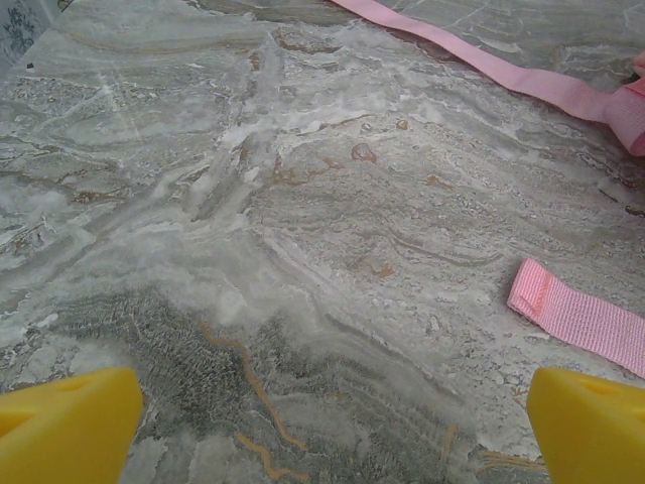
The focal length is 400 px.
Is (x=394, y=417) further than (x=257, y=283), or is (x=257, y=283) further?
(x=257, y=283)

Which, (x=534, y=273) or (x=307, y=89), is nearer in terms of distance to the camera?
(x=534, y=273)

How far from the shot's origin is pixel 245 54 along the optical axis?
274 mm

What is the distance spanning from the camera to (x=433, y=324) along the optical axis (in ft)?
0.520

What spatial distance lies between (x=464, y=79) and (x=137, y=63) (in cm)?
22.0

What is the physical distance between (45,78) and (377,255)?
0.251 metres

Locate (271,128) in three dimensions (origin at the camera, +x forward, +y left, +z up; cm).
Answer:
(22.8, 3.2, 6.6)

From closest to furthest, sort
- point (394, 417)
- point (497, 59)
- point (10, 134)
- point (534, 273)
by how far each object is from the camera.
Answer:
point (394, 417) → point (534, 273) → point (10, 134) → point (497, 59)

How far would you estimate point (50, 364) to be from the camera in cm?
14.8

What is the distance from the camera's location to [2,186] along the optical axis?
0.202m

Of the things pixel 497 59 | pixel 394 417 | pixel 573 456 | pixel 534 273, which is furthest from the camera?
pixel 497 59

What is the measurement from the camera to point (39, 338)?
155mm

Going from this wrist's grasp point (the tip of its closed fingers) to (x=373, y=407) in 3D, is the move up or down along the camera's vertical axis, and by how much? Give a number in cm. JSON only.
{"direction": "down", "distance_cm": 2.4}

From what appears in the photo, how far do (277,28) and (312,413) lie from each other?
27.3 centimetres

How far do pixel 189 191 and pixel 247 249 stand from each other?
0.049m

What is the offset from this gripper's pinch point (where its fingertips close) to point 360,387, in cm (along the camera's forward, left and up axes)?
(5.1, -1.1, -1.8)

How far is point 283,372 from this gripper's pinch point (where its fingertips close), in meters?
0.058

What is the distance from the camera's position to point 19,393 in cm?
7.7

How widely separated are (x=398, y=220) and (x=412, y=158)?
44mm

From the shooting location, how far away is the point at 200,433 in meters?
0.135

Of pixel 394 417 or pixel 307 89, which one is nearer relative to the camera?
pixel 394 417

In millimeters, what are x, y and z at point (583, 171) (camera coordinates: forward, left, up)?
(209, -136, 38)

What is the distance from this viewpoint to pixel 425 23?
295mm

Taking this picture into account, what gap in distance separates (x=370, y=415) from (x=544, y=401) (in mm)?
66

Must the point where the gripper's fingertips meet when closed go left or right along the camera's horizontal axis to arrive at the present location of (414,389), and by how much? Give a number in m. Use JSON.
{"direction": "right", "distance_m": 0.031}

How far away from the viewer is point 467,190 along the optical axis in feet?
0.659

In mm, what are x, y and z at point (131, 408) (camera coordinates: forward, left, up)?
(91, 46, -39)
